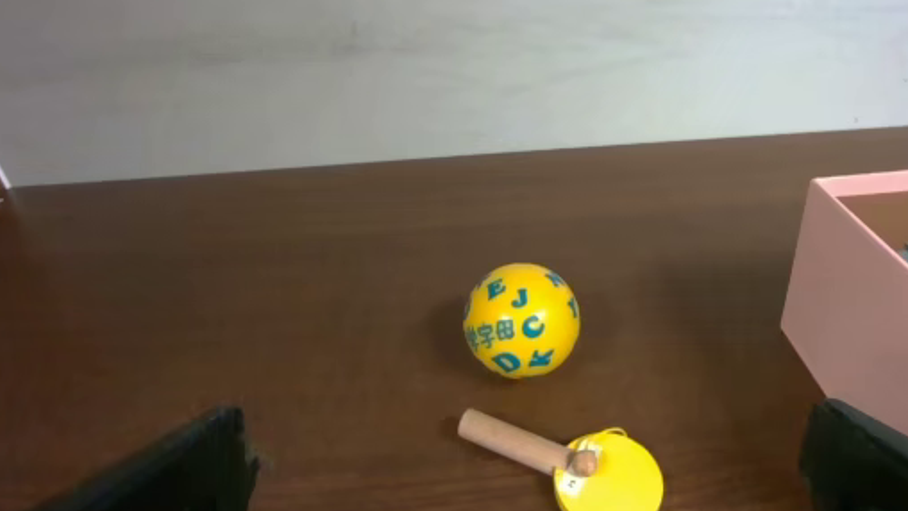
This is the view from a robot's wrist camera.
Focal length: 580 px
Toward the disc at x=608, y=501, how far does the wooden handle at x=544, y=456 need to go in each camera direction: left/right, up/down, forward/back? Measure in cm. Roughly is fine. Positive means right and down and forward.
[+3, +1, -2]
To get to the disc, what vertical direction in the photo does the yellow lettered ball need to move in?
down
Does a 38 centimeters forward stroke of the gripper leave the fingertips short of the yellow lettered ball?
No.
